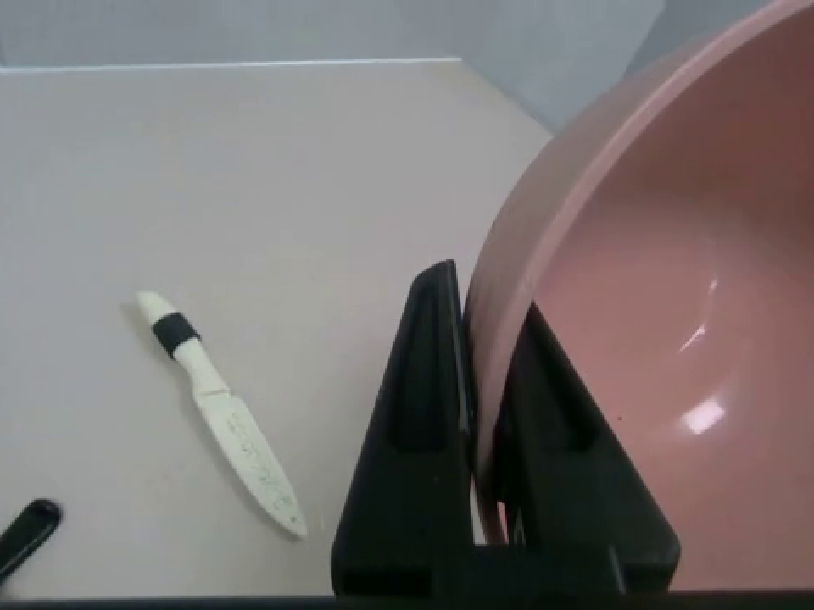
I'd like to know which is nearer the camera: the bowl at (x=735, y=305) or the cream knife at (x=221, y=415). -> The bowl.
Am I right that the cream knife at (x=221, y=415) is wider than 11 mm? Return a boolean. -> True
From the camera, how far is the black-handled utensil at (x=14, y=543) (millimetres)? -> Approximately 252 mm.
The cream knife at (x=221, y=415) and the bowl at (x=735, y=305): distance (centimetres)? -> Approximately 27.5 cm.
